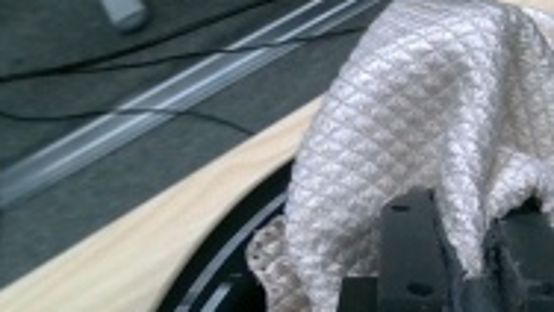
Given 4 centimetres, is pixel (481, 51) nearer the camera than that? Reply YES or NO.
NO

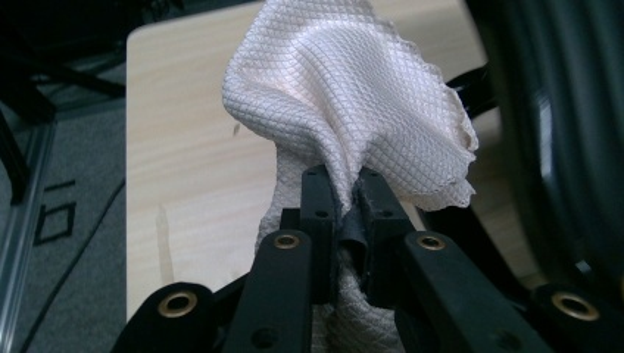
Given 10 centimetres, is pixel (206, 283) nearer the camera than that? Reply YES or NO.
NO

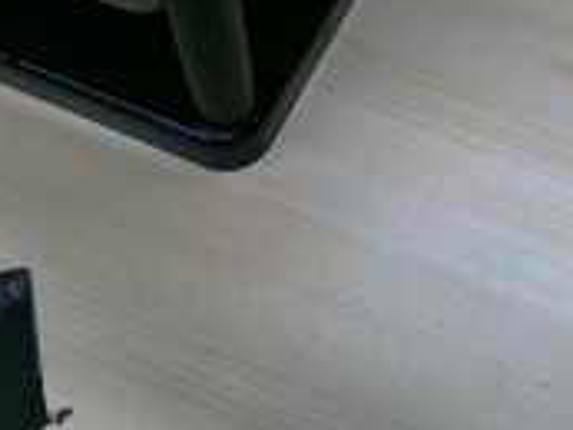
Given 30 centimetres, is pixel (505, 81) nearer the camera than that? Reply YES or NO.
YES

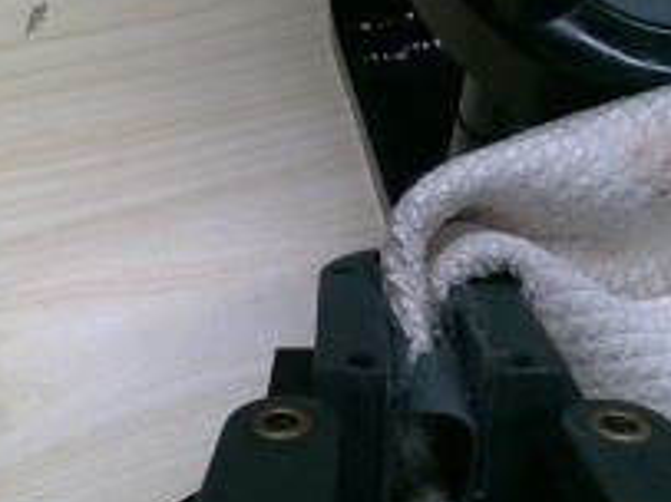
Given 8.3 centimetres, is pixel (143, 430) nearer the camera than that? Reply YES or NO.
NO

